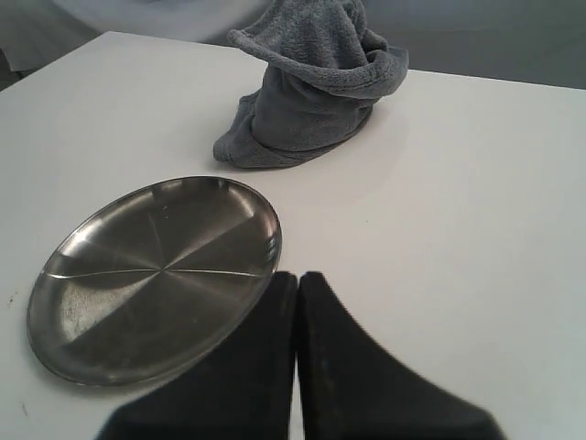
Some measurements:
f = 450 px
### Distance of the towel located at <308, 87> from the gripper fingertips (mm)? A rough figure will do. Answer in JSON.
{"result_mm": 410}

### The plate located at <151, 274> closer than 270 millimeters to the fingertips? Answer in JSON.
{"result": false}

